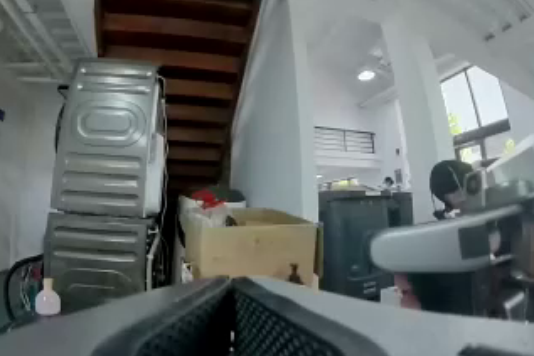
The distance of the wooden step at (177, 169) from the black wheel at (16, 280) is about 2073 mm.
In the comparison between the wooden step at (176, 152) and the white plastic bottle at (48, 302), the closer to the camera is the white plastic bottle.
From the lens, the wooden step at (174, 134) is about 2660 mm away.
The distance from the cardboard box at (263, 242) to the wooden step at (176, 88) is 1720 mm.
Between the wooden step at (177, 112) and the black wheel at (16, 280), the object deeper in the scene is the wooden step.
